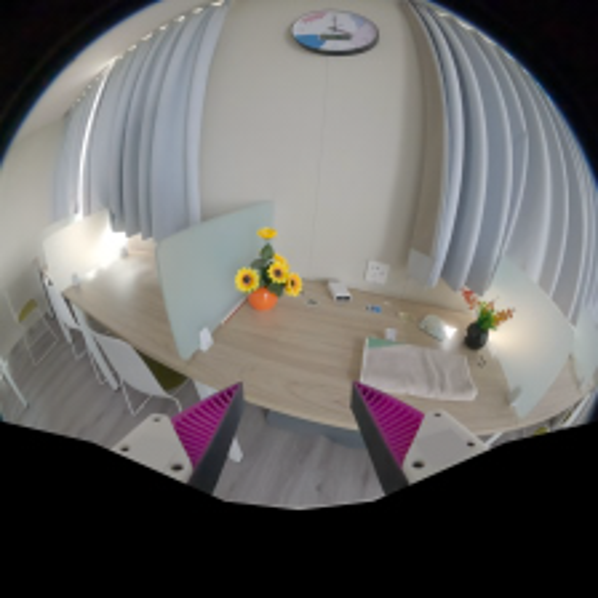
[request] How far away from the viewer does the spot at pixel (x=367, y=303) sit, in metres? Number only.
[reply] 0.882
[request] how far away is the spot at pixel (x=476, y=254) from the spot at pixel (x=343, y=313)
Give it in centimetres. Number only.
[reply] 55.7
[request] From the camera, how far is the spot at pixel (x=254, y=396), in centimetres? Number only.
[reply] 49.3
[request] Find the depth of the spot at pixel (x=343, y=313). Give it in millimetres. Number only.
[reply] 809
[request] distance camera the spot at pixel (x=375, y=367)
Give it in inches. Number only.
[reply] 23.5
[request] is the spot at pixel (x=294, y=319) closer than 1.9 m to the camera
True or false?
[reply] true
